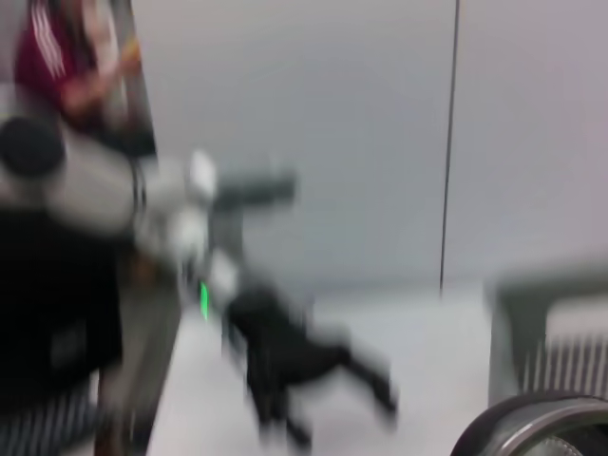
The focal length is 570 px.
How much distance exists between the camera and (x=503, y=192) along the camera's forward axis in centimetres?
81.6

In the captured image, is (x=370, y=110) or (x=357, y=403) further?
(x=370, y=110)

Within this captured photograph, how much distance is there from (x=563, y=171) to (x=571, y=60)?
5.95 inches

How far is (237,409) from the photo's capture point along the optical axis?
0.638 m

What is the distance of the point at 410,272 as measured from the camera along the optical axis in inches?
34.34

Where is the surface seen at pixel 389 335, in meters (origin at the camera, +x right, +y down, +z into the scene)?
(0.100, 0.134, 0.731)

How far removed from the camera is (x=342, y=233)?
856 millimetres

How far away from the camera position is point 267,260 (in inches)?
34.83

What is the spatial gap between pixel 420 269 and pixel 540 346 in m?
0.359

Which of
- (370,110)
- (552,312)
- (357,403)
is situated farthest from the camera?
(370,110)

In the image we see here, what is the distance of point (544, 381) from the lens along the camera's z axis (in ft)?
1.761

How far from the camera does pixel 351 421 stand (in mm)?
610

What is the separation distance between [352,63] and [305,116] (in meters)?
0.094

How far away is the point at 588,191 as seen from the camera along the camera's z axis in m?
0.812

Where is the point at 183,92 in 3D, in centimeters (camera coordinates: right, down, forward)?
(-16.8, -18.4, 77.2)

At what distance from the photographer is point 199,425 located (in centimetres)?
62.3

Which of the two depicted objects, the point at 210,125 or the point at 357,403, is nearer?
the point at 357,403

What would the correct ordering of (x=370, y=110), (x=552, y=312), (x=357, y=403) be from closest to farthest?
1. (x=552, y=312)
2. (x=357, y=403)
3. (x=370, y=110)

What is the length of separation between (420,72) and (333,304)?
33.1cm

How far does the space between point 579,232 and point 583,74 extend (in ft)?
0.756

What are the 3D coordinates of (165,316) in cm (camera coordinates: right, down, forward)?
(-56.6, 34.0, 226.6)

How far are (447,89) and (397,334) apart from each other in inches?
12.75
